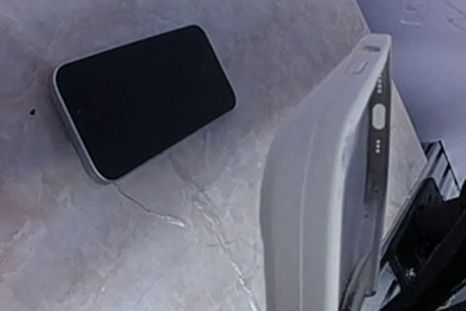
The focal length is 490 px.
which way should the case at <332, 200> move sideways to be horizontally centered in the image? one word please.
=> left
Is the black-screened phone narrow enough to fit between the fingers when they open to 3 centimeters?
=> no
With the black-screened phone as the goal, is the required motion of the case at <332, 200> to the left or to the right in the image?
=> left
Compared to the case at <332, 200>, is the black-screened phone down or up on screen?
=> up
To reach the case at <332, 200>, which is stationary, would the black-screened phone move closer to the camera or farther from the camera?
=> closer
